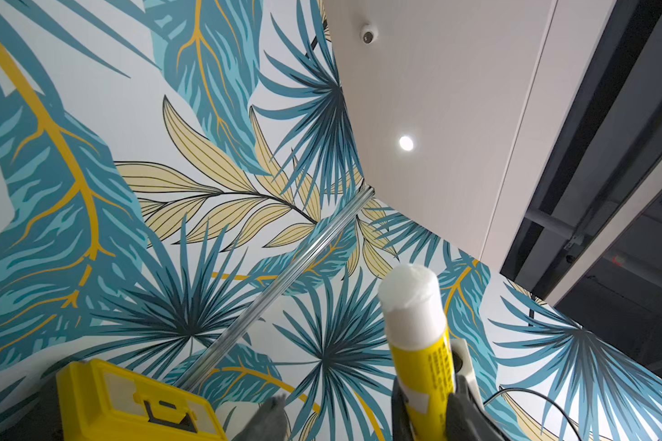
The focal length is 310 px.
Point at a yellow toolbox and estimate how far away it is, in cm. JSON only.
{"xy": [134, 419], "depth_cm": 53.0}
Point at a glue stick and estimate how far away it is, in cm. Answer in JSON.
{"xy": [409, 293], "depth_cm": 10.5}
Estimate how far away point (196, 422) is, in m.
0.68
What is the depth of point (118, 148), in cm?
48.9
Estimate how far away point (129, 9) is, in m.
0.42
